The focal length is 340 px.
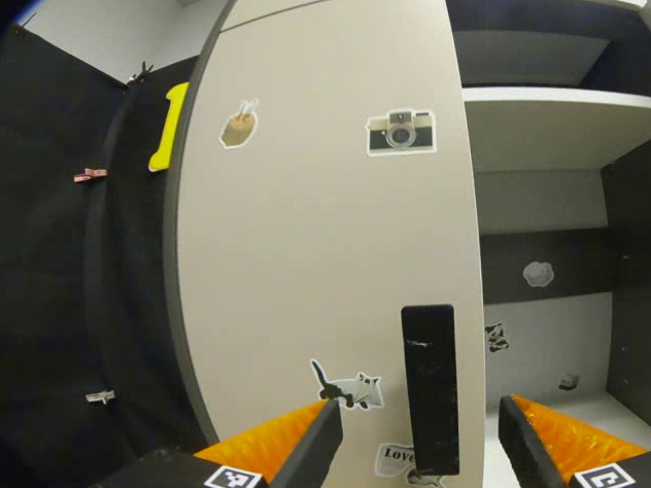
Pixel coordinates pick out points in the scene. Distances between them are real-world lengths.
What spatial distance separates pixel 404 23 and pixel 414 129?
13.1 cm

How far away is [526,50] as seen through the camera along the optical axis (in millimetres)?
328

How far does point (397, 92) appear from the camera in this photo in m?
0.222

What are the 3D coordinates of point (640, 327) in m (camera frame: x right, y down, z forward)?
(0.417, 0.135, 0.281)

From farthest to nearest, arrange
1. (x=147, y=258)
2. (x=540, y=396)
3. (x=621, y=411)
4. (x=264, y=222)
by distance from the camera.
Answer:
(x=147, y=258) > (x=540, y=396) > (x=621, y=411) > (x=264, y=222)

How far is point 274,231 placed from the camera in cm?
25.0

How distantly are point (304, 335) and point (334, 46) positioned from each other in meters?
0.275

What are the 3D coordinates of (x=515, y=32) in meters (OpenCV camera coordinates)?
(0.213, -0.313, 0.284)

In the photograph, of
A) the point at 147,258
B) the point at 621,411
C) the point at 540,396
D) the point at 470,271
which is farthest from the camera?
the point at 147,258

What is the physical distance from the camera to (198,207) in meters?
0.279

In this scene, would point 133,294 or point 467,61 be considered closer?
point 467,61

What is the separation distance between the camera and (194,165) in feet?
0.936

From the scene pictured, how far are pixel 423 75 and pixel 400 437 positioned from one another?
0.319m

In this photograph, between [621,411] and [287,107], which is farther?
[621,411]

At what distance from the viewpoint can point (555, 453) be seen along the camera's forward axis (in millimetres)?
67

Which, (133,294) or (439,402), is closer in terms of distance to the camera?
(439,402)

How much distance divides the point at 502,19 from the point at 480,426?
474 millimetres

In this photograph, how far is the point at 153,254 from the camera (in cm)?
78.6

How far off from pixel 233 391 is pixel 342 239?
0.607 ft

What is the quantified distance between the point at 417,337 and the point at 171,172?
0.899 feet

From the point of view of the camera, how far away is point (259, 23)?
28.7cm

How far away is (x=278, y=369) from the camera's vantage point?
0.247m

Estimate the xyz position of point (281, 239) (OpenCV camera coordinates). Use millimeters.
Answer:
(-33, -4, 247)
